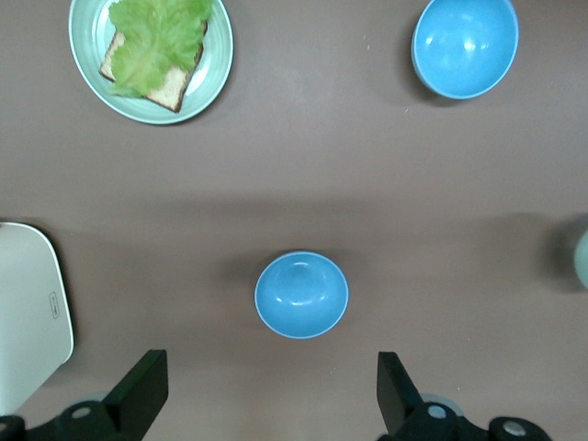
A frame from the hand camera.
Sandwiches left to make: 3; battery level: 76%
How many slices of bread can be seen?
There is one slice of bread.
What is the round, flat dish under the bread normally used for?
Serving food
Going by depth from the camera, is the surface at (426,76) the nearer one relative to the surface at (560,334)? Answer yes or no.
Yes.
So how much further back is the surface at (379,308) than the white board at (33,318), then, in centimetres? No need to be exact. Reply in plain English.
Around 12 cm deeper.
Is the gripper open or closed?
The gripper is open.
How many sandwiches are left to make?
3 sandwiches
